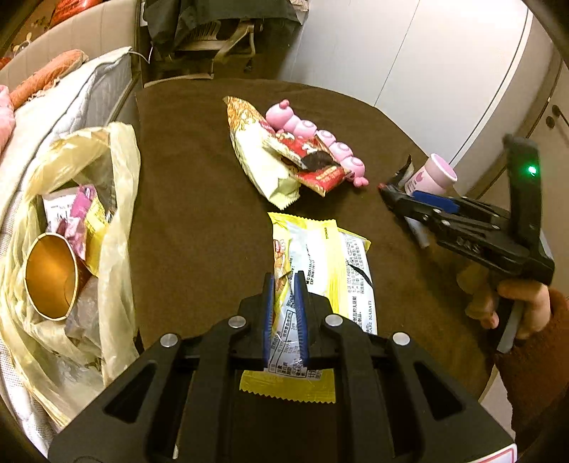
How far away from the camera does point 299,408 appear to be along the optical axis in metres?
0.099

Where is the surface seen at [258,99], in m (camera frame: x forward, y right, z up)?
(0.302, -0.037, 0.202)

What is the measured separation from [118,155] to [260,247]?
0.493 ft

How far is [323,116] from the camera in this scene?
1.074 ft

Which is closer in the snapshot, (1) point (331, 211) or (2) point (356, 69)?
(1) point (331, 211)

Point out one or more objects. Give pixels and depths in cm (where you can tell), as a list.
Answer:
- yellow snack wrapper [320,249]: 13.8 cm
- yellowish plastic trash bag [71,249]
- brown table [195,213]: 15.6 cm
- paper cup [51,281]

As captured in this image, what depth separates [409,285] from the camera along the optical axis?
174 mm

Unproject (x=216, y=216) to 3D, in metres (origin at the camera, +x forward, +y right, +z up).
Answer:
(0.161, -0.050, 0.009)

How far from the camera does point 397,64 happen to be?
0.527 m

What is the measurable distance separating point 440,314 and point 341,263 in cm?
14.2

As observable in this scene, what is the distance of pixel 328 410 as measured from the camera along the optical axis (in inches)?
3.93

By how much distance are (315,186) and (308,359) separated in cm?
12.1

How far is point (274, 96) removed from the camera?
0.324 metres

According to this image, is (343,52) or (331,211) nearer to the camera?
(331,211)

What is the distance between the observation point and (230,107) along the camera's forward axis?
0.213 metres

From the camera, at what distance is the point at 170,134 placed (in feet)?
0.664

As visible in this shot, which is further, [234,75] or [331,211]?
[234,75]

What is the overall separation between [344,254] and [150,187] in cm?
16.1
